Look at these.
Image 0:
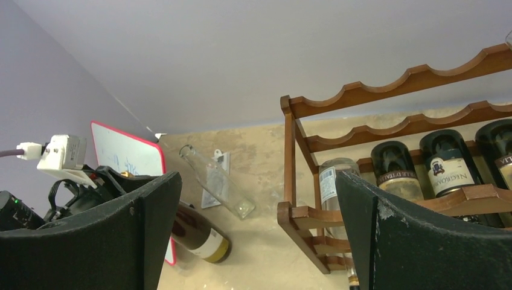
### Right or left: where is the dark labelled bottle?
Right

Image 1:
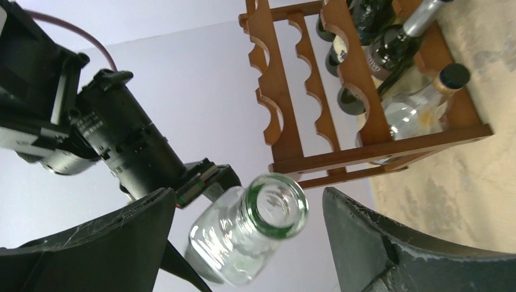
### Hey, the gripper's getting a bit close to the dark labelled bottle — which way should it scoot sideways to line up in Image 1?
Right

